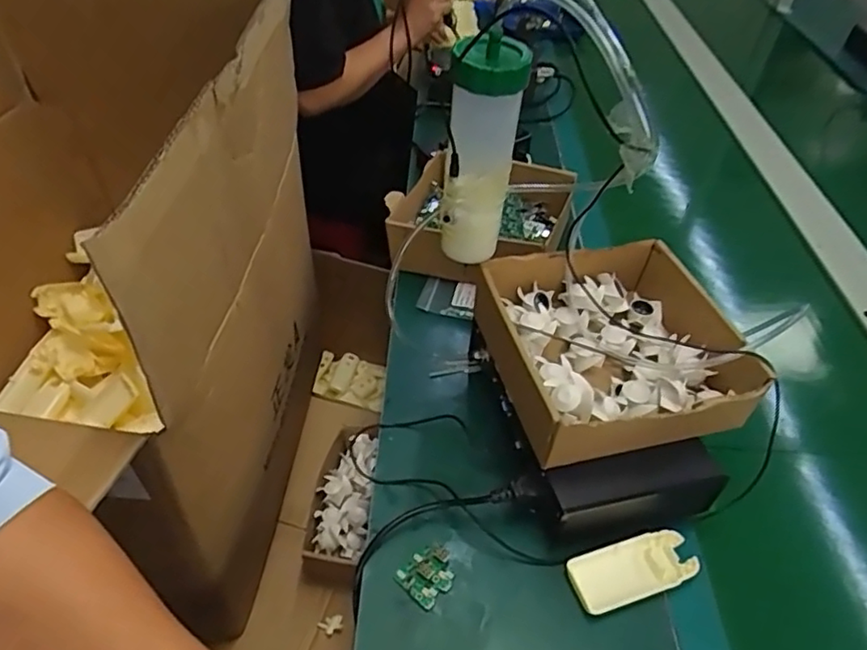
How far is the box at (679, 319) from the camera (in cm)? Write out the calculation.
Edges: (501, 380), (736, 330)
Actual size ≈ 22.5 cm
Size in the image = √((736 − 501)² + (380 − 330)²) = 240 px
Focal length ≈ 610 px
Distance from the camera = focal length × actual size / size in the image = 610 × 22.5 / 240 = 57.2 cm
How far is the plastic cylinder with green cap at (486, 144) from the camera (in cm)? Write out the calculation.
Edges: (494, 25), (478, 263)
Actual size ≈ 19.8 cm
Size in the image = √((494 − 478)² + (263 − 25)²) = 239 px
Distance from the camera = focal length × actual size / size in the image = 610 × 19.8 / 239 = 50.5 cm
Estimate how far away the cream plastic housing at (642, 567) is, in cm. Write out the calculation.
Edges: (578, 600), (697, 557)
Actual size ≈ 10.5 cm
Size in the image = √((697 − 578)² + (600 − 557)²) = 127 px
Distance from the camera = focal length × actual size / size in the image = 610 × 10.5 / 127 = 50.4 cm
